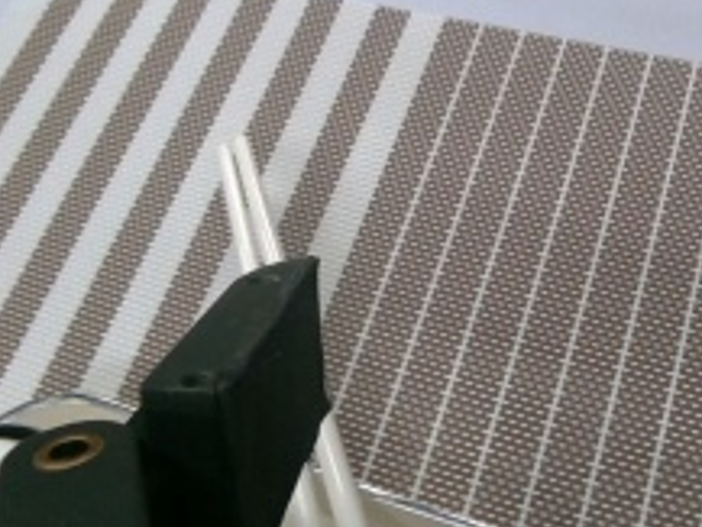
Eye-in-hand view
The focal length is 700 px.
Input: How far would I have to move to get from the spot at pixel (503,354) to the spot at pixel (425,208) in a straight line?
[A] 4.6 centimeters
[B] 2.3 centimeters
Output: [A]
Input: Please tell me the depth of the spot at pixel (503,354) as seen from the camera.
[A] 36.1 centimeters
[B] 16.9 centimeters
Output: [B]
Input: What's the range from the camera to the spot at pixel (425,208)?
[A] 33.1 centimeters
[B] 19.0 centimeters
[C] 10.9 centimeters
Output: [B]
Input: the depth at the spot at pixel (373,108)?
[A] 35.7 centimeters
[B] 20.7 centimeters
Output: [B]
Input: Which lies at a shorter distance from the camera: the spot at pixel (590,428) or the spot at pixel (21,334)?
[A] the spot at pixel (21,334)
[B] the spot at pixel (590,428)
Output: [B]
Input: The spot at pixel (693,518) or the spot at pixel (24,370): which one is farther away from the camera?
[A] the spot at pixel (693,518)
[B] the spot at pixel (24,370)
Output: [B]
